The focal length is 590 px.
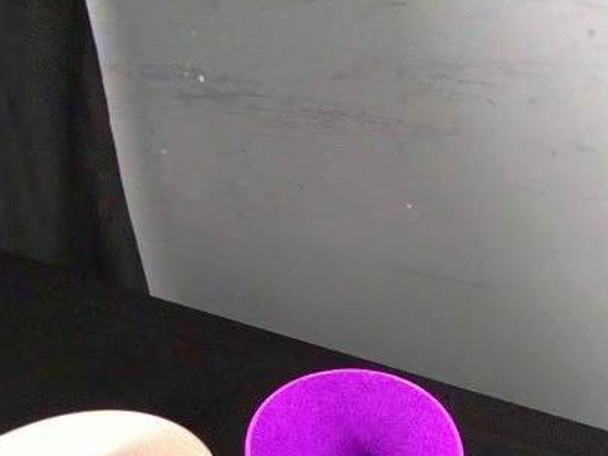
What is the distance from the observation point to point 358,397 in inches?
6.14

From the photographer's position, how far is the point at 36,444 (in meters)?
0.289

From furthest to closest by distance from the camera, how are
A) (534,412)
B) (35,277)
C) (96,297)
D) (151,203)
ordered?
(151,203) → (35,277) → (96,297) → (534,412)

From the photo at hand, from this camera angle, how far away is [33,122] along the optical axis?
2.769 ft

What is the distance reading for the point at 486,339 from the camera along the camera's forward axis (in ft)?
2.444

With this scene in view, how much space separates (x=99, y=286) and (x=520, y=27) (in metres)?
0.519

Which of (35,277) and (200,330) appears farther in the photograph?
(35,277)

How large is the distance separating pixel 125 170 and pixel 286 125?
0.329m

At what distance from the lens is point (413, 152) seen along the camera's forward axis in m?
0.721

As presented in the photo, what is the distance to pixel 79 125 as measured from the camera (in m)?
0.852

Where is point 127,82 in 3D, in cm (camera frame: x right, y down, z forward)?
(-27.2, -22.3, 92.5)

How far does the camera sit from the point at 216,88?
0.843 meters

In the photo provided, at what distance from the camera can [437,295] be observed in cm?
76.2

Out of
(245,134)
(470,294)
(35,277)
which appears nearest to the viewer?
(35,277)

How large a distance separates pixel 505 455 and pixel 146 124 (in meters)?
0.742

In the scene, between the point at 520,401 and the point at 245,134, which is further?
the point at 245,134

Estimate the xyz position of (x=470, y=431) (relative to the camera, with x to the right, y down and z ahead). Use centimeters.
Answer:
(11.4, 14.0, 39.2)

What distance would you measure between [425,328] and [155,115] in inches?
20.26

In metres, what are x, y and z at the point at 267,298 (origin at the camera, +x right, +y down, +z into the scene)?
(-0.057, 0.111, 0.914)

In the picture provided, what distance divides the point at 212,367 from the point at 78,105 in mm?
527

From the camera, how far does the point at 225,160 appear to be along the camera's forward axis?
0.871 m

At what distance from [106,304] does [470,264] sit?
43.0cm
